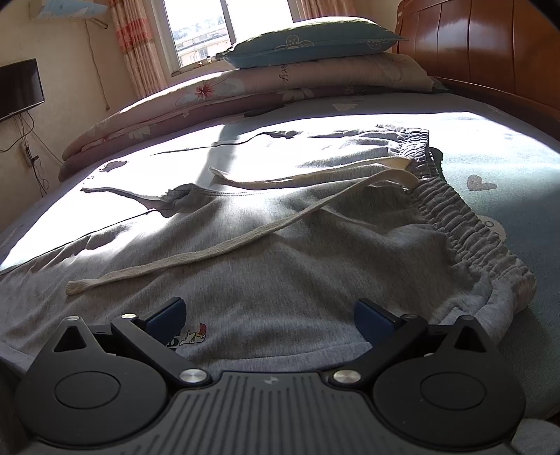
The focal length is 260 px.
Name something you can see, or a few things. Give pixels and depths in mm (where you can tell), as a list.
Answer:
- cream drawstring (209,252): 209 mm
- gathered elastic waistband (465,224): 146 mm
- wooden headboard (490,52)
- teal pillow (308,42): 735 mm
- window (196,31)
- teal bedsheet (490,154)

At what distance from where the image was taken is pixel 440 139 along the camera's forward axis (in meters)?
0.330

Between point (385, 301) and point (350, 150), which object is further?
point (350, 150)

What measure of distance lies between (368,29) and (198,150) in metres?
0.776

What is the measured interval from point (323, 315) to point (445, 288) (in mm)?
79

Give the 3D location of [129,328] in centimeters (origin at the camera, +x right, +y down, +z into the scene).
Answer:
(-4.7, 2.9, 7.3)

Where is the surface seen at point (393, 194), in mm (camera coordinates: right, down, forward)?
(101, -39, 198)

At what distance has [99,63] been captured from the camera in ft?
5.745

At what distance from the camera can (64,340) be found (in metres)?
0.059

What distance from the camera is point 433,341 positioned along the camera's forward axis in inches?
2.74

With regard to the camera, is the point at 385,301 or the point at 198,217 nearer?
the point at 385,301

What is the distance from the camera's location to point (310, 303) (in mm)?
155

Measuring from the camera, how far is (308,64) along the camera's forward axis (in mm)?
799

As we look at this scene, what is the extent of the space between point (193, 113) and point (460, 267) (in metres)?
1.082

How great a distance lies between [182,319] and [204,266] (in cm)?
8.5

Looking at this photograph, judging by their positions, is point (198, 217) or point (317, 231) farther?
point (198, 217)

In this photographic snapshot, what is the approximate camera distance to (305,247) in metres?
0.189

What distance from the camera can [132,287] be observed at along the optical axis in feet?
0.659
